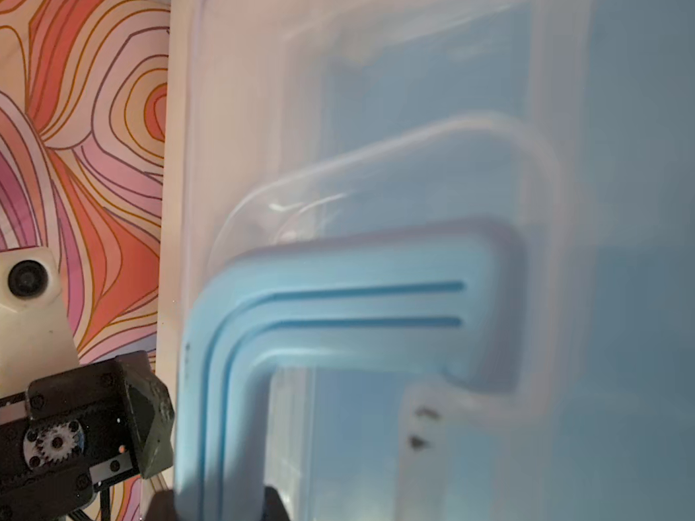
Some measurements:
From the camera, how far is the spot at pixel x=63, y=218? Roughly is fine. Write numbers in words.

Sixty-three centimetres

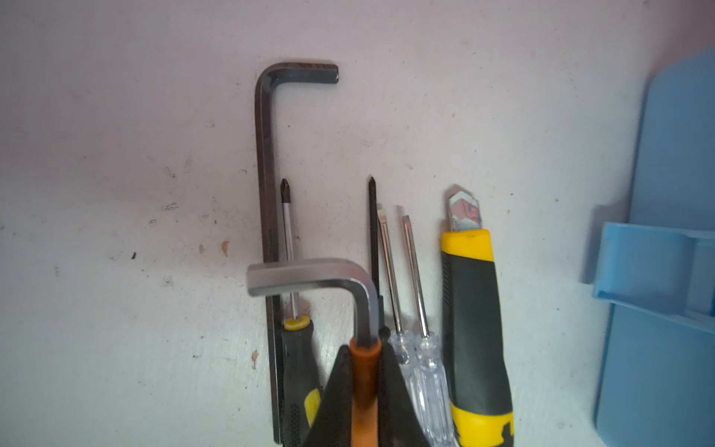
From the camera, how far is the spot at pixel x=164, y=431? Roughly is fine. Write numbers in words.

Fourteen centimetres

